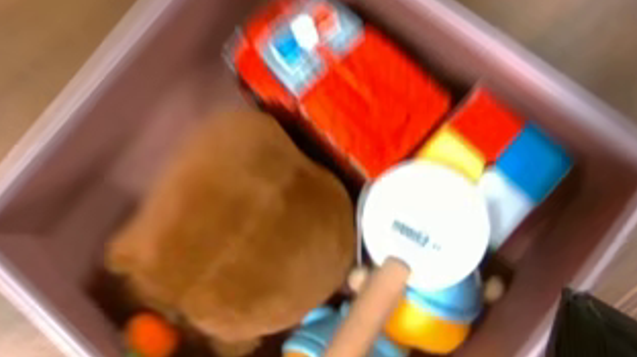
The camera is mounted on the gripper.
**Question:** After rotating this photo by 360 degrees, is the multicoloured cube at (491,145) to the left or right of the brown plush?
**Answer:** right

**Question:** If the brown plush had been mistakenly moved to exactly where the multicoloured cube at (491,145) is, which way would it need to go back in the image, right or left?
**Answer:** left

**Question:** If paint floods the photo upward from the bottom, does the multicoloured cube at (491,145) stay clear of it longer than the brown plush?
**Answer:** yes

